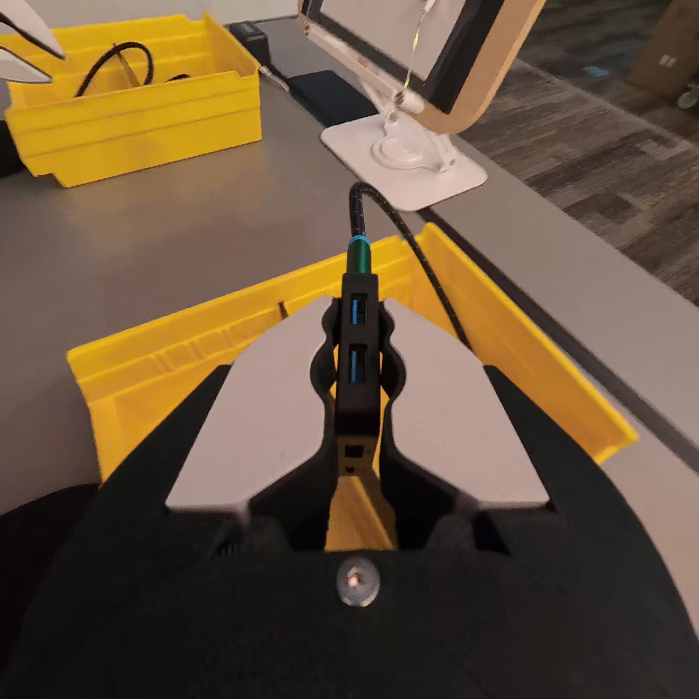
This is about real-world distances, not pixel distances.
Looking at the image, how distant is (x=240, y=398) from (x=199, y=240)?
40.0cm

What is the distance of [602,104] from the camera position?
217.3cm

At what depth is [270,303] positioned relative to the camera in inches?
11.11

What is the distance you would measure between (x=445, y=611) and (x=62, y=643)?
0.05 meters

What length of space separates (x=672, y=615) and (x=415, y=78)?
418 millimetres

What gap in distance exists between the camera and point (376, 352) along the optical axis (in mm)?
114

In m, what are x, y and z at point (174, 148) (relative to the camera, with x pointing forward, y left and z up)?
(0.490, 0.235, 0.273)

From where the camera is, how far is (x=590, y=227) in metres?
1.53

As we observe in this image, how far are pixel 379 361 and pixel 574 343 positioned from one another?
1.112ft

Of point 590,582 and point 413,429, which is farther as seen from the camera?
point 413,429

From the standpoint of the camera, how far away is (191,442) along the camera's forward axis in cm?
7.8

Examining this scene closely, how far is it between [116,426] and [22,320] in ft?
0.66

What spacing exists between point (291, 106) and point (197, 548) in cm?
69.7

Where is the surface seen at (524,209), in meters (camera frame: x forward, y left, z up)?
(0.480, -0.239, 0.193)

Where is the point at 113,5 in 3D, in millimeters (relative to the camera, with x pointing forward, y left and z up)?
(2134, 1411, 2076)

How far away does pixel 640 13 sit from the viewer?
3.25 meters

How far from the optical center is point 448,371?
3.64 inches

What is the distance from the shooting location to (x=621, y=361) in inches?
14.21

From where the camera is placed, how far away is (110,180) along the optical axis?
481 millimetres
